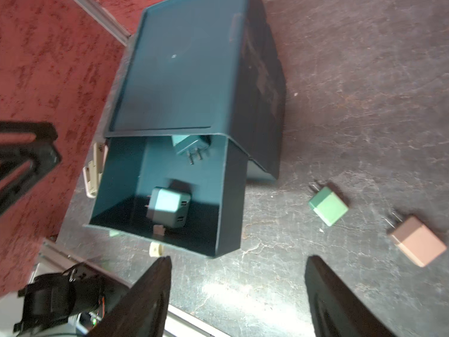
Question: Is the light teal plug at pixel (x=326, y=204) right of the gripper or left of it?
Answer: Right.

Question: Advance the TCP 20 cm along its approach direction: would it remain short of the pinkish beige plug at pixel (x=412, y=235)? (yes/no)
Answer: No.

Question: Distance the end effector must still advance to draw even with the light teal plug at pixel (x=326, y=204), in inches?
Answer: Around 7.3 in.

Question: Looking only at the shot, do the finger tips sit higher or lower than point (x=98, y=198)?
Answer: Lower.

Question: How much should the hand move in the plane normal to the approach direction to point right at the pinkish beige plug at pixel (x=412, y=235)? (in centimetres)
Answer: Right: 22.9 cm and down: 11.6 cm.

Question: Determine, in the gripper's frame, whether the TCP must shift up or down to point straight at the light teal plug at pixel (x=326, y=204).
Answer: Down.

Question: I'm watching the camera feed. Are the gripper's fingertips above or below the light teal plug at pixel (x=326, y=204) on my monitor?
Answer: Below.

